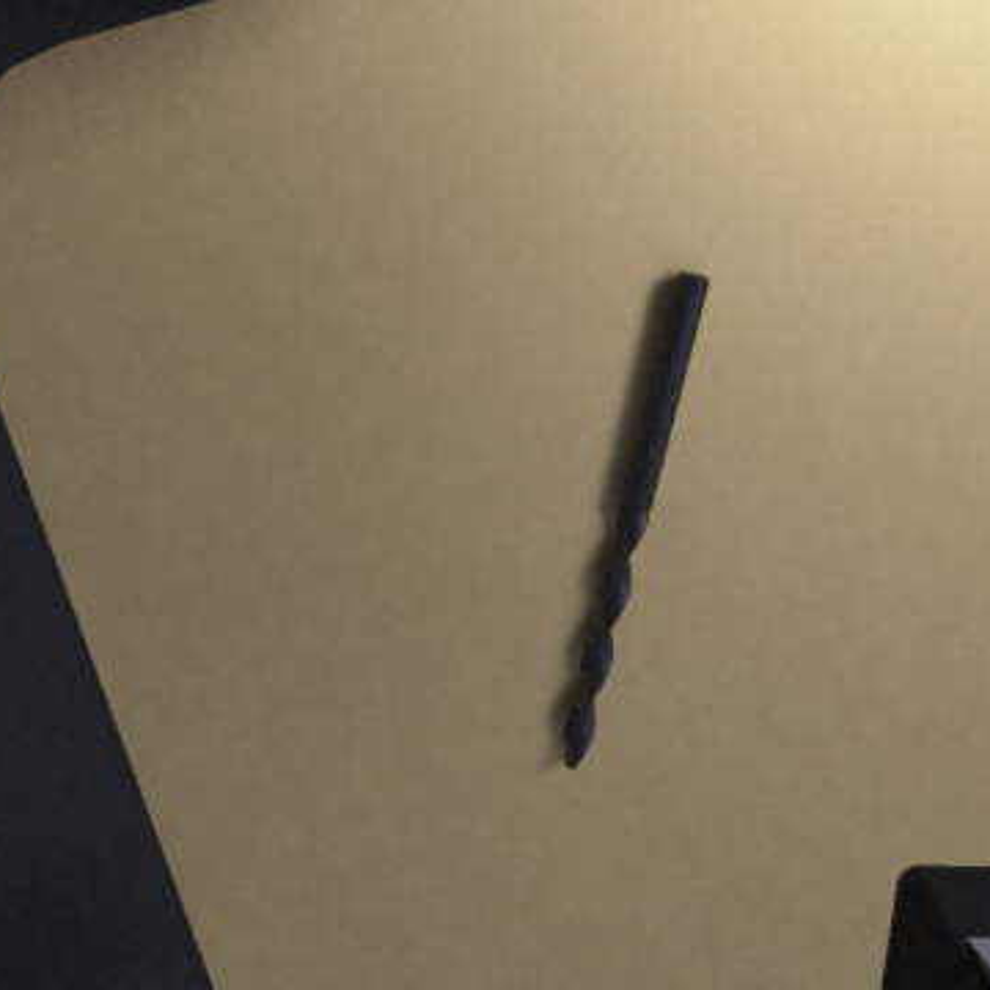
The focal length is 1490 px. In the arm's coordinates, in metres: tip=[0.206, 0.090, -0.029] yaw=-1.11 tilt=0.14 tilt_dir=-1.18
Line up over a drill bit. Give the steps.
Drill bit: pixel (639, 496)
Spot straight below the gripper: (216, 606)
Gap right in the image ≈ 0.044 m
Gap up in the image ≈ 0.013 m
Image right, in the arm's axes = (cos(yaw), sin(yaw)) = (cos(-1.11), sin(-1.11)) = (0.445, -0.896)
Image up, in the arm's axes = (-sin(yaw), cos(yaw)) = (0.896, 0.445)
Move = gap right × image right + gap up × image up = 0.044 × (0.445, -0.896) + 0.013 × (0.896, 0.445) = (0.031, -0.034) m
New position = tip + move = (0.206, 0.090) + (0.031, -0.034) = (0.237, 0.056) m
Distance to move = √(0.031² + (-0.034)²) = 0.046 m
Already lined up (within 0.02 m)? 0.046 ≥ 0.02, so no
